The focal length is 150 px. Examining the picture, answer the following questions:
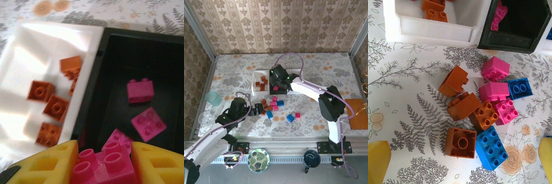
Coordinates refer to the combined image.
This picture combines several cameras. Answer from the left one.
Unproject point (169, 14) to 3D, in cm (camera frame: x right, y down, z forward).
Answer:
(13.1, -13.0, 23.9)

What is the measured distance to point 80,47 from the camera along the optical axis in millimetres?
212

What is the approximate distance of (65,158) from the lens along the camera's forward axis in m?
0.071

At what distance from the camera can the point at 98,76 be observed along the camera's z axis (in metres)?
0.156

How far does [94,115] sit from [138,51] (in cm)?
9.3

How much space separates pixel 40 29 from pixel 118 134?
0.170 metres

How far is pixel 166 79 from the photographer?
0.207 meters

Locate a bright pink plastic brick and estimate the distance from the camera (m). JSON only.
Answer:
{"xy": [103, 170], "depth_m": 0.072}

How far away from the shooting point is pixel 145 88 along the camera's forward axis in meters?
0.182

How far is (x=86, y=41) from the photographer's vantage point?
19.4cm

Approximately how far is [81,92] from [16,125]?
13.9 centimetres

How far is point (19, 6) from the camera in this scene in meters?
0.332

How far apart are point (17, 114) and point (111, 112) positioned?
5.54 inches

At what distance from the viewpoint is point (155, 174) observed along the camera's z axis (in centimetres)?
5.5

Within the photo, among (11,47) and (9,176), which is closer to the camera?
(9,176)

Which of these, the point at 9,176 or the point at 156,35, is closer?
the point at 9,176

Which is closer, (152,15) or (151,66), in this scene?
(151,66)

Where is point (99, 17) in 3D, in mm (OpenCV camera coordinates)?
(15, -136, 272)
